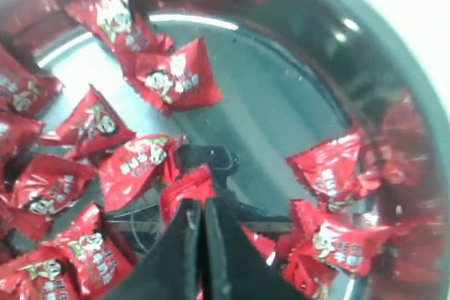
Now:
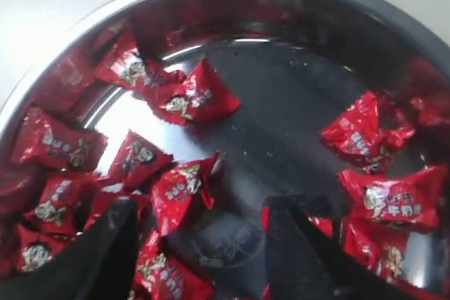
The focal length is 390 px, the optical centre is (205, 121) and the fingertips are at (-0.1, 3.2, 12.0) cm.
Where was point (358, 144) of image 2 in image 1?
[327, 182]
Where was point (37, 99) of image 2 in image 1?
out of view
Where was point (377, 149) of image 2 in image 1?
[344, 195]
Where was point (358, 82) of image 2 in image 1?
[343, 116]
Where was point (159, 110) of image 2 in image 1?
[135, 81]
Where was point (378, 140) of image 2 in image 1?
[349, 188]
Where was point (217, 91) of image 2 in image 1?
[204, 79]
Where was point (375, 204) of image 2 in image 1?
[324, 246]
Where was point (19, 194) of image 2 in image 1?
out of view
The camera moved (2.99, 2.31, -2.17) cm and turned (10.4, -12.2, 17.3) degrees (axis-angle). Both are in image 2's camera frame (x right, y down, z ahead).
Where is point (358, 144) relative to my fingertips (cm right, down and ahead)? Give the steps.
Same point in image 1: (327, 182)
Lens distortion: small
With the camera's turn undone = (327, 182) rotated by (-10.4, 12.2, -17.3) degrees = (459, 208)
Disparity in x = 459 - 358 = 101 px
Pixels from centre = 459 - 205 = 254 px
Depth = (focal length · move right - pixels from centre · move ahead) / disparity = (390 · 2.99 - 254 · (-2.17)) / 101 = (1166.1 - (-551.18)) / 101 = 1717.28 / 101 = 17.0 cm
Right of the camera = (x - centre x) · depth / focal length = (358 - 205) · 17.0 / 390 = 6.7 cm
Down from the camera = (y - centre y) · depth / focal length = (144 - 121) · 17.0 / 390 = 1.0 cm
From the fingertips = (right, down, depth) - fingertips = (6.7, 1.0, 17.0) - (-0.1, 3.2, 12.0) = (6.8, -2.2, 5.0) cm
Is that point where the fingertips would close? no
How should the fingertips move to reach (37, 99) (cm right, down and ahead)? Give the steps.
Same point in image 1: out of view, so can't triangulate
Depth by eye ≈ 19.6 cm
Right of the camera = (x - centre x) · depth / focal length = (37 - 205) · 19.6 / 390 = -8.4 cm
Down from the camera = (y - centre y) · depth / focal length = (99 - 121) · 19.6 / 390 = -1.1 cm
From the fingertips = (right, down, depth) - fingertips = (-8.4, -1.1, 19.6) - (-0.1, 3.2, 12.0) = (-8.3, -4.3, 7.6) cm
Is that point where the fingertips would close? no
